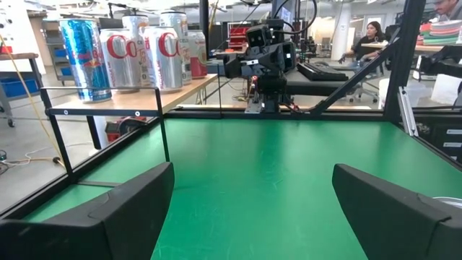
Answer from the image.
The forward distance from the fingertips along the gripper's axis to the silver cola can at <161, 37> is 358 millimetres.
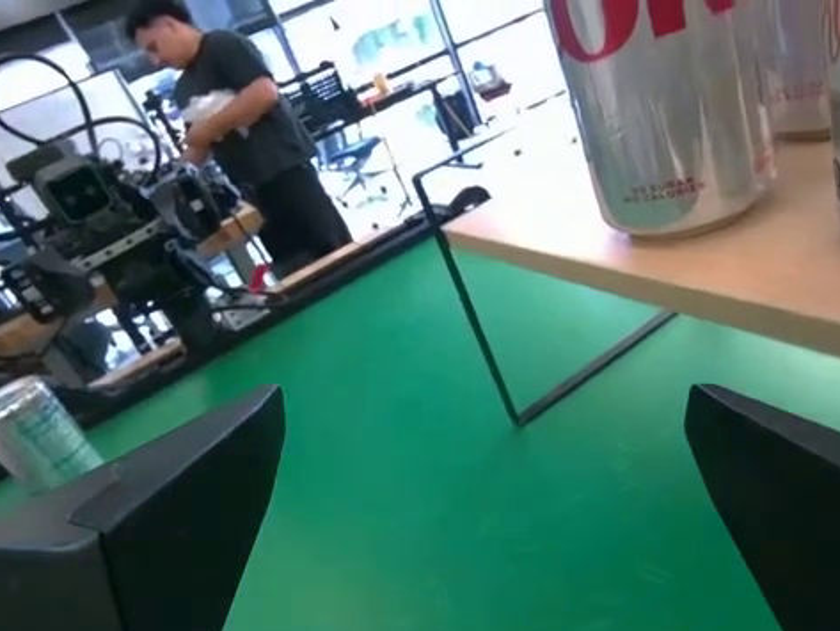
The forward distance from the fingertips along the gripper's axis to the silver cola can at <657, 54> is 93 millimetres.
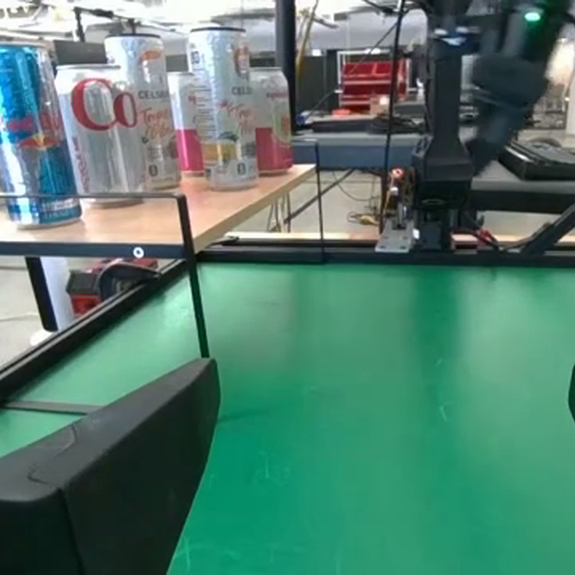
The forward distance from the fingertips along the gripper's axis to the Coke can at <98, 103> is 375 millimetres.
